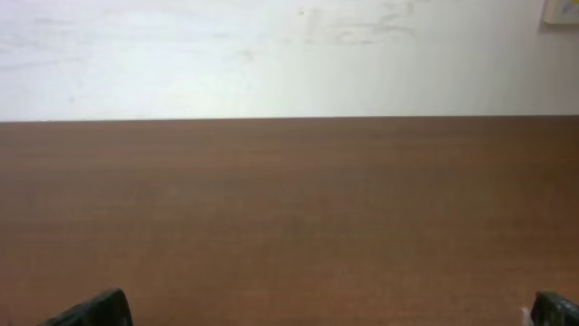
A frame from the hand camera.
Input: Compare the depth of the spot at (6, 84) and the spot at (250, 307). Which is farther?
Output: The spot at (6, 84)
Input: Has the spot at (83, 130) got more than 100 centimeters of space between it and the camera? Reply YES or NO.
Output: NO
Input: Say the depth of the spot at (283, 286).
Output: 33.0 centimeters
